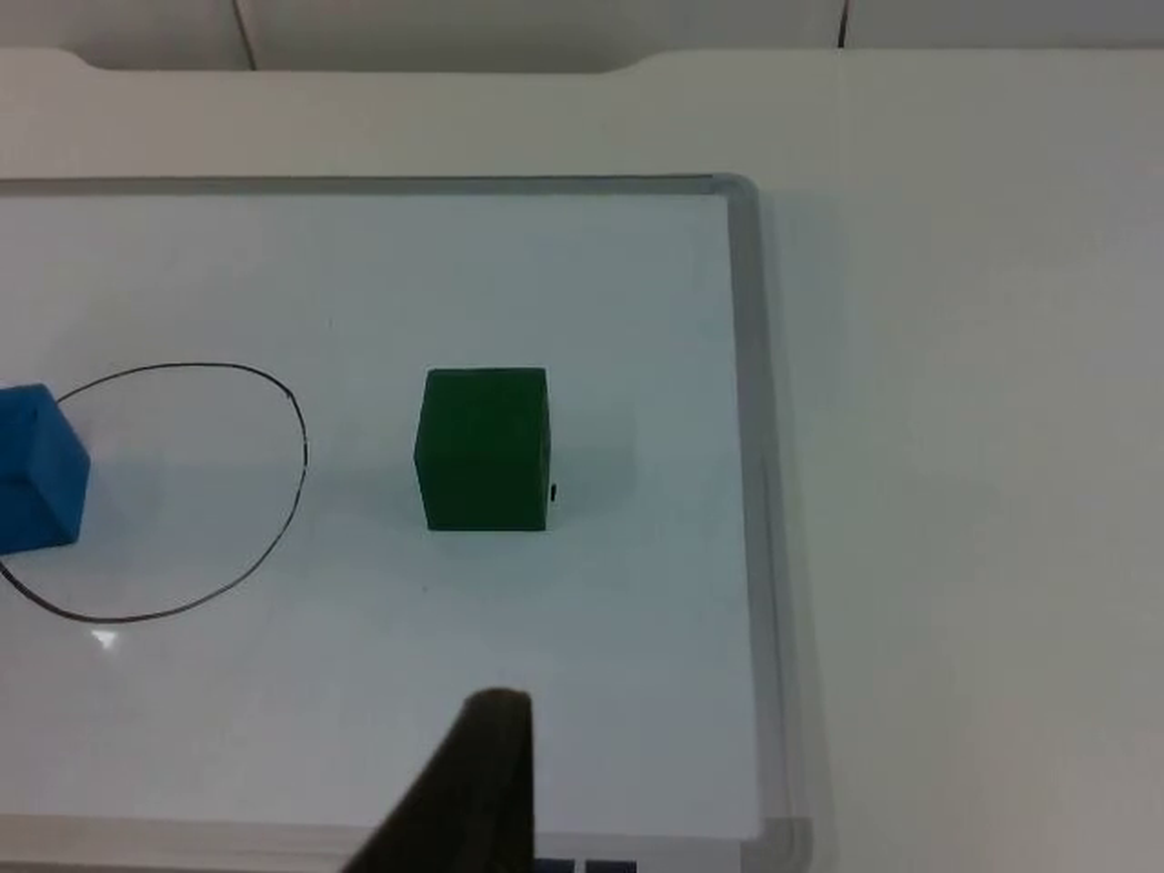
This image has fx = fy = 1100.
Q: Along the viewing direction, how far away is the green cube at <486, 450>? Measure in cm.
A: about 42.1 cm
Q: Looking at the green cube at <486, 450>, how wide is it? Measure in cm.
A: about 5.2 cm
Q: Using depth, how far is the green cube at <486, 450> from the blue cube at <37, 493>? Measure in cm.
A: about 17.5 cm
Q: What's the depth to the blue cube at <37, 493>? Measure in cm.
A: about 43.3 cm
